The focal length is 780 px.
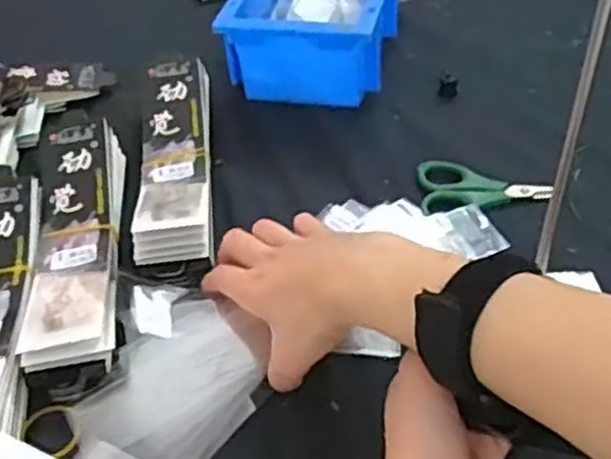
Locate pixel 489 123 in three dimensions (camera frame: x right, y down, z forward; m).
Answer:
(0.143, -0.083, 0.606)

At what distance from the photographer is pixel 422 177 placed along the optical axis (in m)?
0.554

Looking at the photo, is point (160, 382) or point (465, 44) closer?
point (160, 382)

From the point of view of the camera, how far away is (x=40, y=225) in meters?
0.526

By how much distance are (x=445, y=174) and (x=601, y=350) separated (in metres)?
0.298

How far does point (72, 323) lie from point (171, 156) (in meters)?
0.170

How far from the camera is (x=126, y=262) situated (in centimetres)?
51.0

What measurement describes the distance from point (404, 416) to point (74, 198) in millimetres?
299

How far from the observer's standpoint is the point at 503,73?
0.655m

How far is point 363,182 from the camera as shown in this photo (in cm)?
55.1

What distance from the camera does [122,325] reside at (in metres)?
0.471

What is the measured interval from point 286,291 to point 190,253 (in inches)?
5.00

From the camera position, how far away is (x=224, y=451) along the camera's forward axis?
0.417 metres

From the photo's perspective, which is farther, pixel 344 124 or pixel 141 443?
pixel 344 124

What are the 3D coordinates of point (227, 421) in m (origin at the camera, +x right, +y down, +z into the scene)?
(-0.042, 0.103, 0.425)

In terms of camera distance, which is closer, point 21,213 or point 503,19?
point 21,213

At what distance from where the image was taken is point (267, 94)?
63.0 centimetres

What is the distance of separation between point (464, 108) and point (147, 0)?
407 mm

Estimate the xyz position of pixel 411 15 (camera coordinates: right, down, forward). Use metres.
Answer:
(0.099, -0.200, 0.719)

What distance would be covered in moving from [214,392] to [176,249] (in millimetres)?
110

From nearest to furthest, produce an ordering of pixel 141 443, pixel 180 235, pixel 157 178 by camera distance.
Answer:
pixel 141 443, pixel 180 235, pixel 157 178

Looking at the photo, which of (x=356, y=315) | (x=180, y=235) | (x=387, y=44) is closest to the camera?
(x=356, y=315)

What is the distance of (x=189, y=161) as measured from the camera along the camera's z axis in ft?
1.853
